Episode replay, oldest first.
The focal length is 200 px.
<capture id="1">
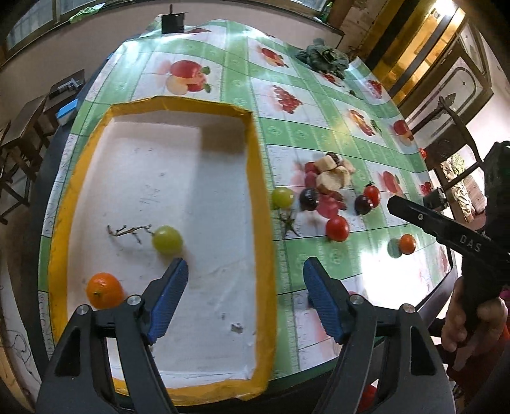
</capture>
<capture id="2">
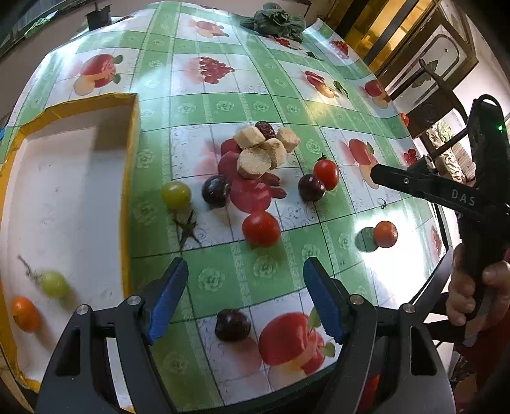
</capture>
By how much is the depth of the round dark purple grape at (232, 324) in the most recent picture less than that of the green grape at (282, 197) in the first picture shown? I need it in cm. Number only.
8.8

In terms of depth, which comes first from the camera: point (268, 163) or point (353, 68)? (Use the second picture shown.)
point (268, 163)

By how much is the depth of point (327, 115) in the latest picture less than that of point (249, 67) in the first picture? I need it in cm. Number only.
6.9

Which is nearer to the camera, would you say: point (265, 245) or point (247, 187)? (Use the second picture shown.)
point (265, 245)

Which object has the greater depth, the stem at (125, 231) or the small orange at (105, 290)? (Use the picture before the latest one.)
stem

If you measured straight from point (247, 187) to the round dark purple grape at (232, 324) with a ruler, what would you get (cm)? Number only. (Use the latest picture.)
12.6

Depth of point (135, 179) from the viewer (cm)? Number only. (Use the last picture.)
16.6

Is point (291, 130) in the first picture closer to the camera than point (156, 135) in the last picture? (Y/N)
N

